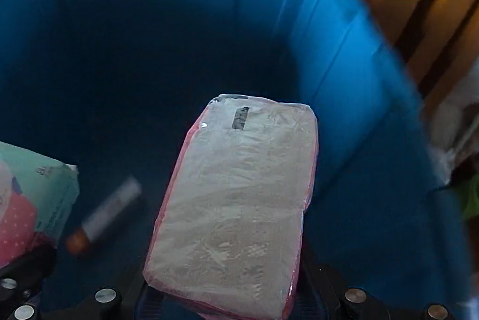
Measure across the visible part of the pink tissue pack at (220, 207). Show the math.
Actual span ≈ 4.5 cm
Opposite edges: (164, 197), (302, 222)
Span in pixels = √((302 - 164)² + (222 - 197)²) = 140 px
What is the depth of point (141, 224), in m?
0.382
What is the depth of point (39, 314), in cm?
6.3
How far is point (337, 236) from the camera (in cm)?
21.6
